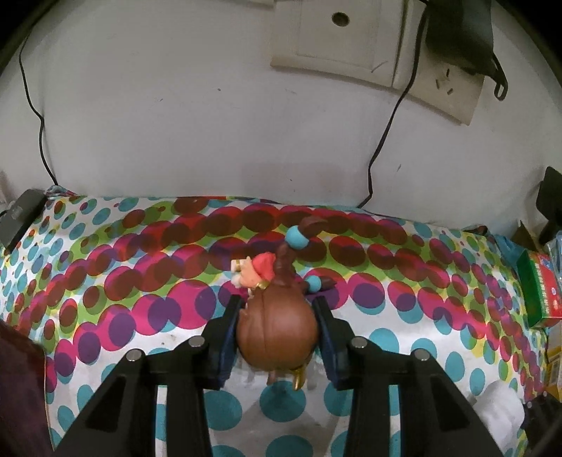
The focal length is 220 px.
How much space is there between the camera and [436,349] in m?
0.109

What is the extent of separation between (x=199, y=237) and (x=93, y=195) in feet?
0.609

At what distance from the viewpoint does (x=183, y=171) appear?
178 millimetres

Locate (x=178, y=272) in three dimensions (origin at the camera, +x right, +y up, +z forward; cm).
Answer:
(-7.0, -2.2, 14.1)

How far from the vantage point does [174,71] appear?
4.25 inches

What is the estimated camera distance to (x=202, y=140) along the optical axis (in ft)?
0.509

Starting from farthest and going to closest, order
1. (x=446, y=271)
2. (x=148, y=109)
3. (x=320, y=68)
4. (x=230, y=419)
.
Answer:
1. (x=446, y=271)
2. (x=148, y=109)
3. (x=320, y=68)
4. (x=230, y=419)

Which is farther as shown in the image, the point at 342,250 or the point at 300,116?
the point at 342,250

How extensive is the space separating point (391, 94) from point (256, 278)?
0.157 m

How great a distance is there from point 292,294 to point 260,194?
0.399 feet

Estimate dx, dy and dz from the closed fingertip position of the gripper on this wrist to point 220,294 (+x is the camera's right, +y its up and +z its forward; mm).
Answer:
(-36, 1, 3)

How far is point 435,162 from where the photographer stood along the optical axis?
14.8 cm

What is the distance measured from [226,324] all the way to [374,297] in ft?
0.339

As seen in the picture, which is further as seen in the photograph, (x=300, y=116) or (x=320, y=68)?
(x=300, y=116)

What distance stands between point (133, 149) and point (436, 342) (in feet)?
0.987

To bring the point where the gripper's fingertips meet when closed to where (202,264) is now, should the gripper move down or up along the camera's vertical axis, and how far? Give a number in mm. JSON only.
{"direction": "up", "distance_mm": 19}

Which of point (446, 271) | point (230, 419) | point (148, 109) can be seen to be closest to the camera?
point (230, 419)

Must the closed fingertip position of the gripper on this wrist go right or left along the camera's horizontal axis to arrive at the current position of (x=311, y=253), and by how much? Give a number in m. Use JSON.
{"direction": "right", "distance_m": 0.026}

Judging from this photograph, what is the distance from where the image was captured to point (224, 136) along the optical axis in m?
0.152

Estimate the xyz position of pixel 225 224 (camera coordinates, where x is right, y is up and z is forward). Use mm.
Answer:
(-42, 15, 174)

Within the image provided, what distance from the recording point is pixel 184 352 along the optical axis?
0.068m

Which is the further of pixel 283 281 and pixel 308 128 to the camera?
pixel 308 128

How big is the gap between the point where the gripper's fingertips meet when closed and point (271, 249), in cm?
4.2

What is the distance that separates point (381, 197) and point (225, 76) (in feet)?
0.561

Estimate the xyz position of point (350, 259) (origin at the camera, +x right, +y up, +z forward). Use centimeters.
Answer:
(5.6, -1.3, 15.8)

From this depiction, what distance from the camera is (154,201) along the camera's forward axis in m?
0.189

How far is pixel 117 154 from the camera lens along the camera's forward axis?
15.8 cm
